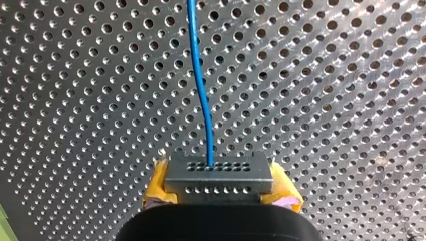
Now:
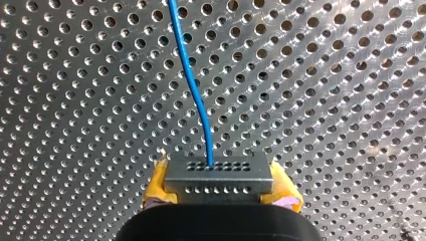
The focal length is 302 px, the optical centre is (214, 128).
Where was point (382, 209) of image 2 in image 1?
[390, 214]
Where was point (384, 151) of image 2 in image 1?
[392, 161]
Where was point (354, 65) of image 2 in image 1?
[365, 85]
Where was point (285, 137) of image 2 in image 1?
[303, 147]
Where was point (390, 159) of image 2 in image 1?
[397, 168]
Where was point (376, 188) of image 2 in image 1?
[384, 195]
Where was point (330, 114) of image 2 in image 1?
[343, 128]
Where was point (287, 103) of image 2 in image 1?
[306, 117]
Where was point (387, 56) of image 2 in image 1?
[395, 78]
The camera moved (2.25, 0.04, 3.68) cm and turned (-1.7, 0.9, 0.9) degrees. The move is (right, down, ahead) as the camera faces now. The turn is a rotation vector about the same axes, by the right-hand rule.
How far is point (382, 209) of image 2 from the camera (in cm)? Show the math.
Same point in image 1: (390, 214)
Lens distortion: small
With the camera's turn undone = (390, 214) rotated by (1.7, -0.9, -0.9) degrees = (384, 201)
Shift in y = 201 - 209 = -8 px, too small to triangulate
Depth ≈ 33.8 cm
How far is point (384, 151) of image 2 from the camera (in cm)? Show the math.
Same point in image 1: (392, 161)
Lens distortion: small
With the camera's turn undone = (392, 161) rotated by (1.7, -0.9, -0.9) degrees = (386, 149)
Shift in x = 386 - 384 = 2 px, too small to triangulate
Depth ≈ 29.8 cm
